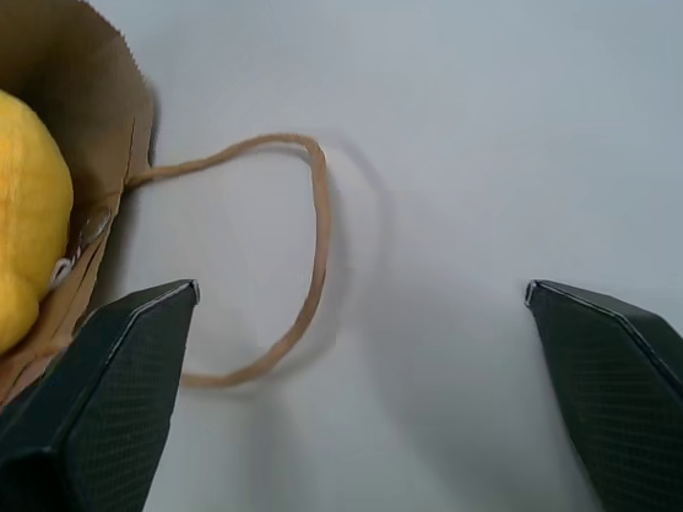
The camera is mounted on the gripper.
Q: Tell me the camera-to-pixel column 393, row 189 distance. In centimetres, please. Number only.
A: 12.7
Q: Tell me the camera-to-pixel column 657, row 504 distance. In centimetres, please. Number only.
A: 6.5
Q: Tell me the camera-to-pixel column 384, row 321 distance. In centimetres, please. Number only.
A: 11.6
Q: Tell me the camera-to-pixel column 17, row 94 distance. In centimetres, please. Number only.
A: 18.1
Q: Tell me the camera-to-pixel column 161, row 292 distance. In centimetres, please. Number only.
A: 8.7
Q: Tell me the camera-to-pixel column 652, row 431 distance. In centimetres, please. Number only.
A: 6.6
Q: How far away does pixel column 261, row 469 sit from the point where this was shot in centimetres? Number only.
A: 11.4
